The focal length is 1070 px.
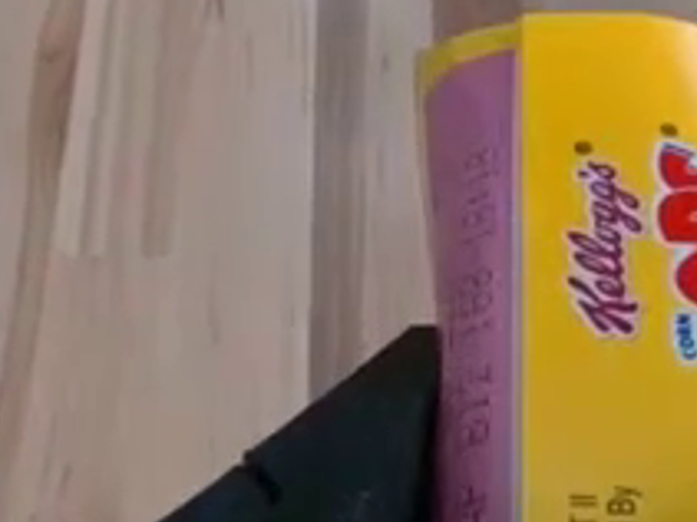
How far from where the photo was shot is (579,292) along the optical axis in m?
0.086

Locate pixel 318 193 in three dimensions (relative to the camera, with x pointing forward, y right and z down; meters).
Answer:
(0.382, -0.009, -0.024)

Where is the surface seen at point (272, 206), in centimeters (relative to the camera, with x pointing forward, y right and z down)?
(38.2, -2.5, -2.0)

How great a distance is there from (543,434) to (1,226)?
33.6 cm

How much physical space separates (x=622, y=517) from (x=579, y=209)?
2.7cm

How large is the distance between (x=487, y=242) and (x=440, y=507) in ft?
0.074

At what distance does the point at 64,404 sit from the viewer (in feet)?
1.184

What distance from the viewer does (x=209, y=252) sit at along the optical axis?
0.377 meters

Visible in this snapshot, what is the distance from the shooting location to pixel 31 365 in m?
0.367

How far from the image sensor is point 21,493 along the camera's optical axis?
1.150ft

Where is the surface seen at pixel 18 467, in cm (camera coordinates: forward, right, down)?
(35.4, -10.0, 6.3)

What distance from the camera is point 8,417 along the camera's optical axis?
1.183 feet

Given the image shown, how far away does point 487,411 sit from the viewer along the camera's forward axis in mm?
82

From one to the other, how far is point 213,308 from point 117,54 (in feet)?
0.366

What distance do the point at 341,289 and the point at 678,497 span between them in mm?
292

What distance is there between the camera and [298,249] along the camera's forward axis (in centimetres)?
37.4

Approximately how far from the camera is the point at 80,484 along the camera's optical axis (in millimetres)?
350

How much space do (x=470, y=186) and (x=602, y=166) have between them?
0.012 metres
